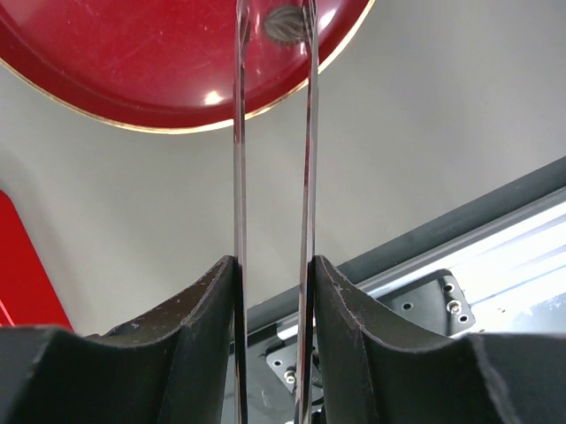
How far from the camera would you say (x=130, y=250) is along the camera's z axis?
31.2 centimetres

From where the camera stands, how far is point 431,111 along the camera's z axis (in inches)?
10.29

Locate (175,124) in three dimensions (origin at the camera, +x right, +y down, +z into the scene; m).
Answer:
(-0.076, -0.064, 0.245)

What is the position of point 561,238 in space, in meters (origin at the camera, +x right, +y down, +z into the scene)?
(0.245, 0.021, 0.301)

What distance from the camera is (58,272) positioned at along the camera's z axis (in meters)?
0.322

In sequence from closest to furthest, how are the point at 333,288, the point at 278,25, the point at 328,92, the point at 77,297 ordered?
the point at 333,288 < the point at 278,25 < the point at 328,92 < the point at 77,297

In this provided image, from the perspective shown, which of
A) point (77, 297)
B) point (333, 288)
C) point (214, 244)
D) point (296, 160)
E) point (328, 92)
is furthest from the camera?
point (77, 297)

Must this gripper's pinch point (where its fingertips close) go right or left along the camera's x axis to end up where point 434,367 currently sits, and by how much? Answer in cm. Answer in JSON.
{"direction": "right", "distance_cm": 2.2}

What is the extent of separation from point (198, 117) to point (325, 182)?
111 mm

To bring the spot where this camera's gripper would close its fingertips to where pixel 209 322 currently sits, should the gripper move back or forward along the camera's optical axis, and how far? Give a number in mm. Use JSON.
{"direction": "back", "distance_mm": 63}

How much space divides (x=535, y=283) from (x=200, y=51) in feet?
1.158

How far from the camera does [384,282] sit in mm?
323

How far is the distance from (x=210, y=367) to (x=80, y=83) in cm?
24.7

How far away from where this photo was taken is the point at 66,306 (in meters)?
0.339

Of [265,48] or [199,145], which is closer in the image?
[265,48]

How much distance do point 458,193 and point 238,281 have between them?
225 mm

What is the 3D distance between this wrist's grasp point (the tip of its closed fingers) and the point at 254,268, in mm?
174

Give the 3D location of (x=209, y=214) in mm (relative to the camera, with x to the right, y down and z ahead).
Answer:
(-63, -1, 297)

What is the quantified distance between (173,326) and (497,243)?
316mm

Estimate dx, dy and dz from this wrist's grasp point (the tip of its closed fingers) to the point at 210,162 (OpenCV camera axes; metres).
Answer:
(-0.054, -0.062, 0.130)

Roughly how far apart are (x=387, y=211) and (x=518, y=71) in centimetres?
13.9

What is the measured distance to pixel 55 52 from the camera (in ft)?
0.795

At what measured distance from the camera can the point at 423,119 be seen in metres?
0.264

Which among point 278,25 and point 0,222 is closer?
point 278,25

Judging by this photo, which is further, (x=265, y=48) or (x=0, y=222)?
(x=0, y=222)

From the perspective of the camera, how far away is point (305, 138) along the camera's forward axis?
0.884 feet

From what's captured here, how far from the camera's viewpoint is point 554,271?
31.4cm
